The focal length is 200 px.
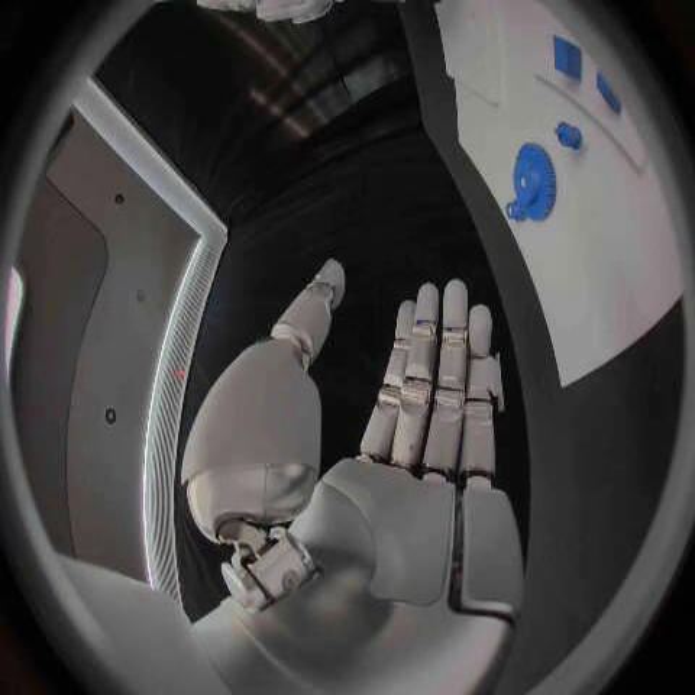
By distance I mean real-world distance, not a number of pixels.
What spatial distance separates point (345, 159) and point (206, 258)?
50.78 inches

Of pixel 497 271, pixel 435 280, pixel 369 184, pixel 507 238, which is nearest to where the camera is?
pixel 507 238

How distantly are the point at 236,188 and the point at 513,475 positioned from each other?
2.122 metres

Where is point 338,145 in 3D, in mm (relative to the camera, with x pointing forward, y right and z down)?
(1052, -81, -1072)

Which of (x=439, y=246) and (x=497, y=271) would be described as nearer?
(x=497, y=271)

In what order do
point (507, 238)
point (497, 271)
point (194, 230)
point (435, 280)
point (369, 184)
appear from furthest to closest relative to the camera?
point (194, 230), point (369, 184), point (435, 280), point (497, 271), point (507, 238)

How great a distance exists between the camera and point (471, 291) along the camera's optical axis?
539mm

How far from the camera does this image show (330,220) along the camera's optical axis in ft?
2.974

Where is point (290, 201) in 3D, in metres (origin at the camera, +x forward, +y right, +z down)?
(1.155, -0.402, -0.778)

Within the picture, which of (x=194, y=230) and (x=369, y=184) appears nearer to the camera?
(x=369, y=184)

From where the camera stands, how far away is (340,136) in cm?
106.0

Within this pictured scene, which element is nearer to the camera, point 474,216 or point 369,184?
point 474,216

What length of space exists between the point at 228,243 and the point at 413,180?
155.4cm

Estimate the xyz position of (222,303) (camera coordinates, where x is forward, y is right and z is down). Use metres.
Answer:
(1.181, -0.881, -0.241)

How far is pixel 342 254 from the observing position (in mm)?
804

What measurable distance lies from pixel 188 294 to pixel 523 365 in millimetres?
1853

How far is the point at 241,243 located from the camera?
1.319 meters

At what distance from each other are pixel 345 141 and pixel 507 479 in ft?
5.135

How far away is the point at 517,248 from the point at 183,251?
75.95 inches

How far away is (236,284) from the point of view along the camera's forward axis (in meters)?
1.153

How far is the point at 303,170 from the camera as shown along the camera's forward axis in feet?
3.822

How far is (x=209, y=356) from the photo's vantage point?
1.079 m

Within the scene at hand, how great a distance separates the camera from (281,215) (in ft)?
3.772
